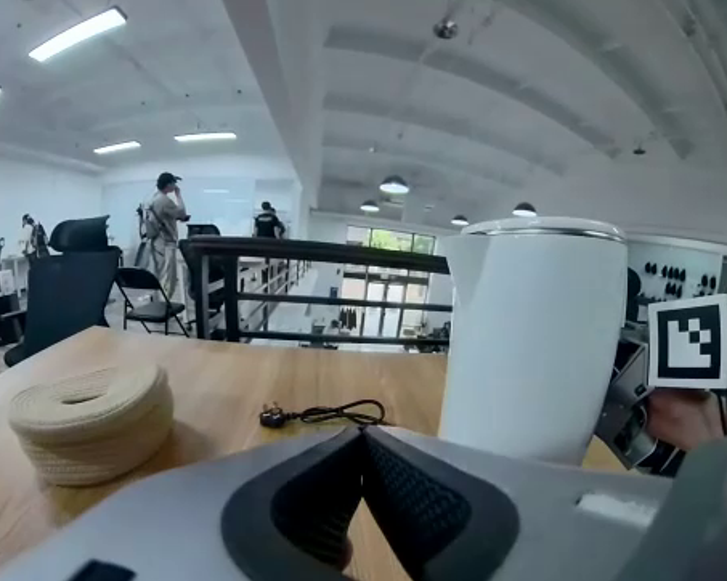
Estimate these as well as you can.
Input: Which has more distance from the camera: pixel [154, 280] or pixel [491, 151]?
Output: Pixel [491, 151]
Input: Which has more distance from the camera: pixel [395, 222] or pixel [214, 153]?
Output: Pixel [395, 222]
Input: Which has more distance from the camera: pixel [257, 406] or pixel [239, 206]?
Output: Pixel [239, 206]
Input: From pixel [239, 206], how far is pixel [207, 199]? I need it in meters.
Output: Approximately 0.75 m
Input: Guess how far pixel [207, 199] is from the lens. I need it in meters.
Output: Approximately 4.59 m
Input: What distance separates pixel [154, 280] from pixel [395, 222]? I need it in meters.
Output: Approximately 6.46 m
